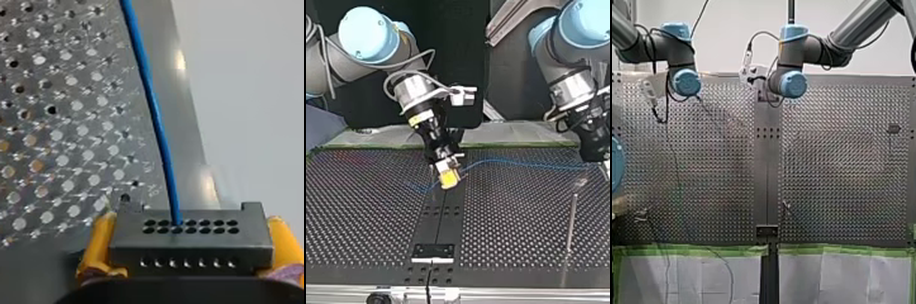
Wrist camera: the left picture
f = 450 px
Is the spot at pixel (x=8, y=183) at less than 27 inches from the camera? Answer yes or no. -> Yes.
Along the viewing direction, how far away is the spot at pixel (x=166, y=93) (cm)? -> About 37 centimetres.
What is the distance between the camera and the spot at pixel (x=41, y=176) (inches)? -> About 14 inches from the camera.
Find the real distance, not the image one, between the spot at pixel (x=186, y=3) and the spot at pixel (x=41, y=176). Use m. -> Somewhere around 0.20 metres.
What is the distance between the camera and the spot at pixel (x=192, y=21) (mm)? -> Close to 413 millimetres.
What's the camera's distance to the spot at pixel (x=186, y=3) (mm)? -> 413 millimetres, roughly.
